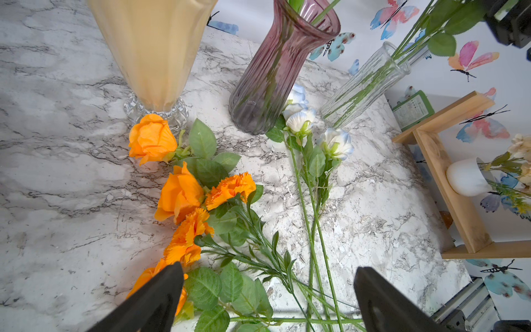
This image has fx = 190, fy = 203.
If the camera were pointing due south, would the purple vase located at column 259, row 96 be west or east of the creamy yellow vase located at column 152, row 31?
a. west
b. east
a
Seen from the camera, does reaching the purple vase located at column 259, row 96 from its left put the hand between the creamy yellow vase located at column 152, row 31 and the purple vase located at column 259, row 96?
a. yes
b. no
a
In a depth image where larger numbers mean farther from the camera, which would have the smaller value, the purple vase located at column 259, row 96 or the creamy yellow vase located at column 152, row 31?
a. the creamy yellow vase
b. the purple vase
a
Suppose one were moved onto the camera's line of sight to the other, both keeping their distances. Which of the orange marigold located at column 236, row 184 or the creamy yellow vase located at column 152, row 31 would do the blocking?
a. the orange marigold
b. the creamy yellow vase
b
